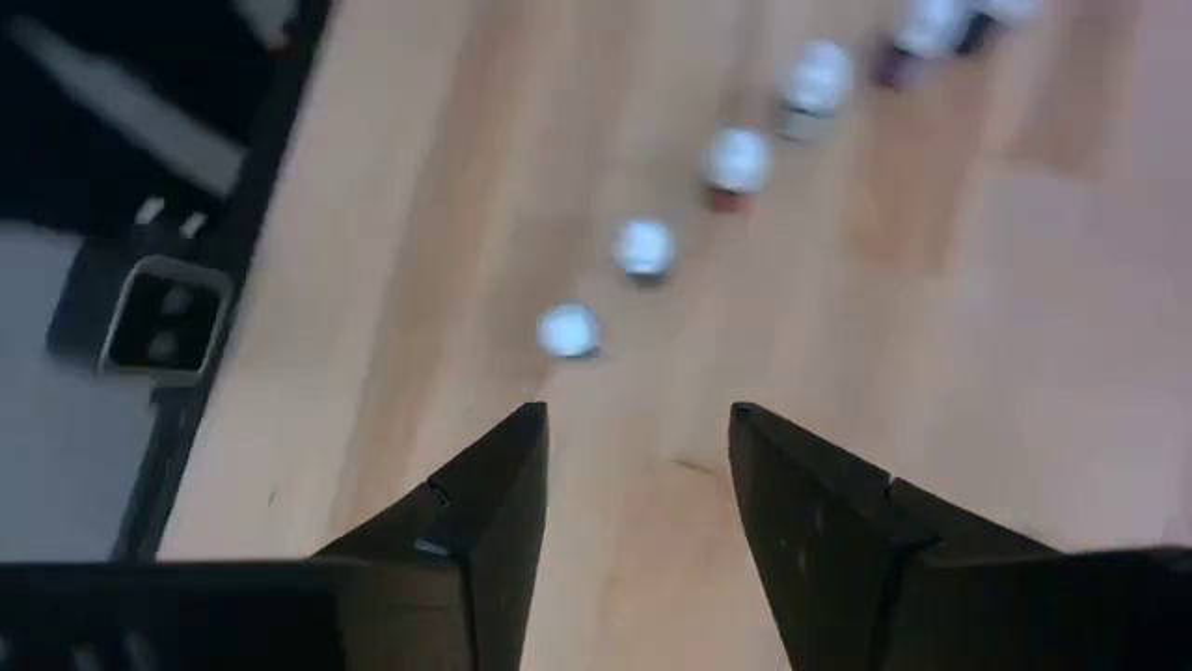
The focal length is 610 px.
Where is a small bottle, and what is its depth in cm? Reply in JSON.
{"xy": [816, 86], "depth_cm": 19.9}
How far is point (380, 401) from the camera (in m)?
0.247
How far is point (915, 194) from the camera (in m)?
0.227
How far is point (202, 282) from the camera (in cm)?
23.6
